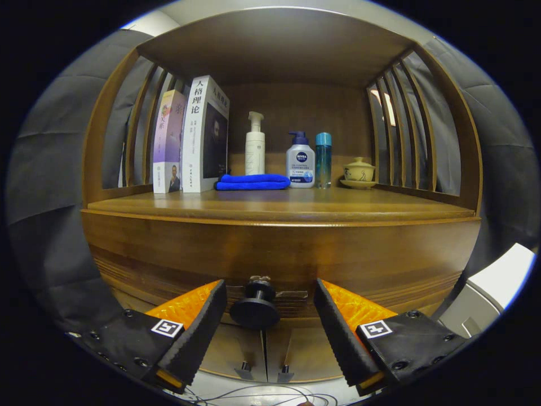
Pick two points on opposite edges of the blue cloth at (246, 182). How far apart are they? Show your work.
Actual span ≈ 13.9 cm
Opposite edges: (217, 182), (289, 182)
Span in pixels = 289 - 217 = 72 px
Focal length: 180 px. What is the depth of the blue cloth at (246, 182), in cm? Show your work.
Depth = focal length × actual span / span in pixels = 180 × 13.9 / 72 = 34.8 cm
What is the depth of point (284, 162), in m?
0.49
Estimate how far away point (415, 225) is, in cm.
12.7
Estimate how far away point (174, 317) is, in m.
0.08
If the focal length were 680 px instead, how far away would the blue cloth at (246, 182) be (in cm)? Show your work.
Depth = focal length × actual span / span in pixels = 680 × 13.9 / 72 = 131.3 cm
